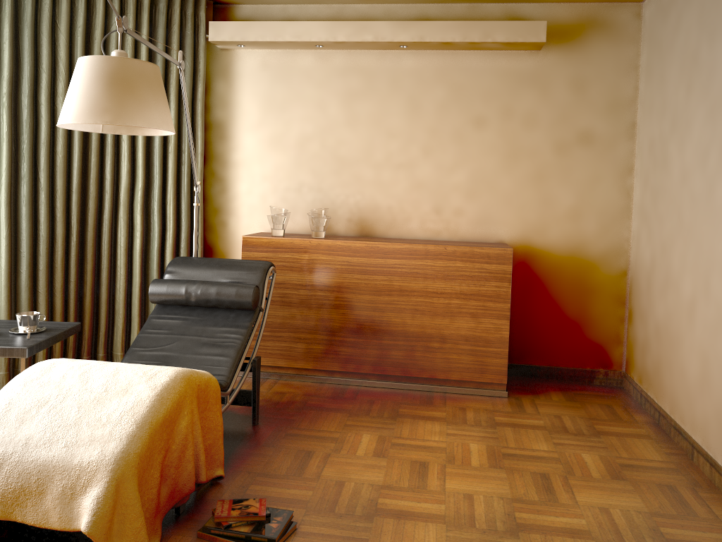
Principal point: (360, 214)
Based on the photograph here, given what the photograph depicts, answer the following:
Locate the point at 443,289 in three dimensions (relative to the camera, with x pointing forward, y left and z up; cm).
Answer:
(376, -50, -45)

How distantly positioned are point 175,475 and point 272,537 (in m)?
0.41

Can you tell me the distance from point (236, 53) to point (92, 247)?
1629mm

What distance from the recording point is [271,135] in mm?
4339

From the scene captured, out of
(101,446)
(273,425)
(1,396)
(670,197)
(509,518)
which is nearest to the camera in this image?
(101,446)

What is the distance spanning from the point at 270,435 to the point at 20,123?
223 cm

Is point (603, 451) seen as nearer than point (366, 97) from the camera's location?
Yes

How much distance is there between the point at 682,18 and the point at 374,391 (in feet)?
8.83

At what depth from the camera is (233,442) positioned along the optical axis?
115 inches

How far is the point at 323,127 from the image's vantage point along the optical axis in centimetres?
429

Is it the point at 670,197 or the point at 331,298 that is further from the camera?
the point at 331,298

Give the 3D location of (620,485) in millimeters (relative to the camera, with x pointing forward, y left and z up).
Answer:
(2631, -1095, -1141)

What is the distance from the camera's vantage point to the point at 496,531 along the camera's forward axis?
7.31 feet

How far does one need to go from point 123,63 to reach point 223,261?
1340 mm

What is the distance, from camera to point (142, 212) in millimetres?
3974

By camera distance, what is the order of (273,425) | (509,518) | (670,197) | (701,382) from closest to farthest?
1. (509,518)
2. (701,382)
3. (273,425)
4. (670,197)

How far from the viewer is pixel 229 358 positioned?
2.94 meters

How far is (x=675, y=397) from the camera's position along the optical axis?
125 inches

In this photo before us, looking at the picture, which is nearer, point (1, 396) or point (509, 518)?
point (1, 396)

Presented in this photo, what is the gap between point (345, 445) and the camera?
2939mm

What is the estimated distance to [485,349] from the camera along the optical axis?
3.74 m

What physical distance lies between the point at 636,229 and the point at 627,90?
0.89 m

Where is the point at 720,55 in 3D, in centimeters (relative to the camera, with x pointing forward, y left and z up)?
(281, -162, 72)
